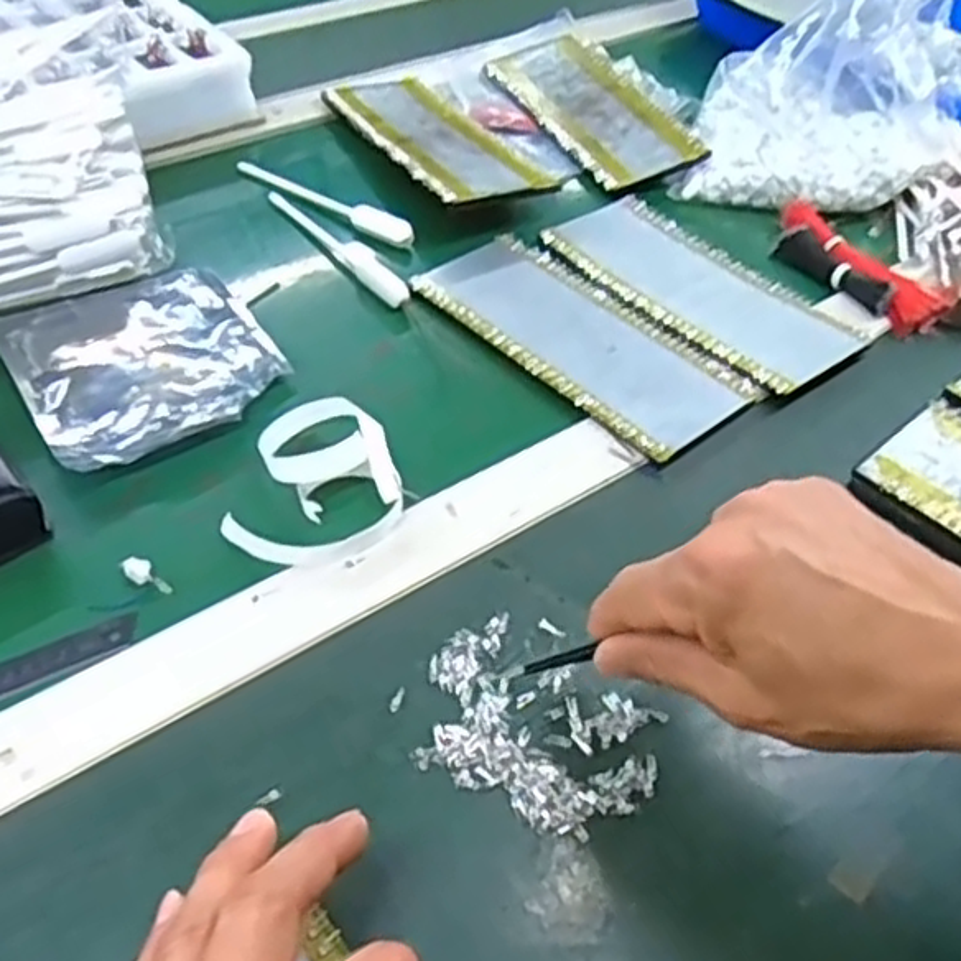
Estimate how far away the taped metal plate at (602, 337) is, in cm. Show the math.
Edges: (460, 256), (712, 429)
Real size ≈ 17.4 cm
Apparent size = √((712 − 460)² + (429 − 256)²) = 306 px
Focal length ≈ 1010 px
Distance from the camera = focal length × real size / apparent size = 1010 × 17.4 / 306 = 57.4 cm
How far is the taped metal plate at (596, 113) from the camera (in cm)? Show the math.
Edges: (485, 66), (708, 153)
Real size ≈ 17.8 cm
Apparent size = √((708 − 485)² + (153 − 66)²) = 239 px
Distance from the camera = focal length × real size / apparent size = 1010 × 17.8 / 239 = 75.2 cm
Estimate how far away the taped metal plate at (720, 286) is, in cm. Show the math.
Edges: (577, 218), (827, 371)
Real size ≈ 17.8 cm
Apparent size = √((827 − 577)² + (371 − 218)²) = 293 px
Distance from the camera = focal length × real size / apparent size = 1010 × 17.8 / 293 = 61.4 cm
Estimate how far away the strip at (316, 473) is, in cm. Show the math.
Edges: (222, 517), (402, 516)
Real size ≈ 8.4 cm
Apparent size = √((402 − 222)² + (517 − 516)²) = 180 px
Distance from the camera = focal length × real size / apparent size = 1010 × 8.4 / 180 = 47.1 cm
